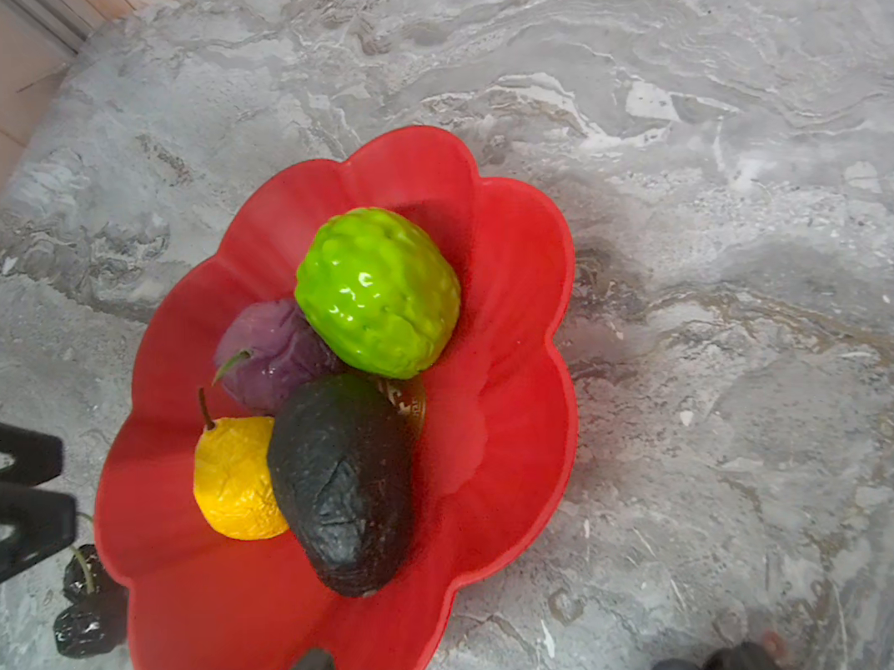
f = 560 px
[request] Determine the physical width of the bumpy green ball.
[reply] 6.9 cm
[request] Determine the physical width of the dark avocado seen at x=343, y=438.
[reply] 5.5 cm
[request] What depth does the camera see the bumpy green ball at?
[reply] 23.1 cm
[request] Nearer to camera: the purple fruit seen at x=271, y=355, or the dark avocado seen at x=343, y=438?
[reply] The dark avocado
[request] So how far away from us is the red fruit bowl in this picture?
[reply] 24.7 cm
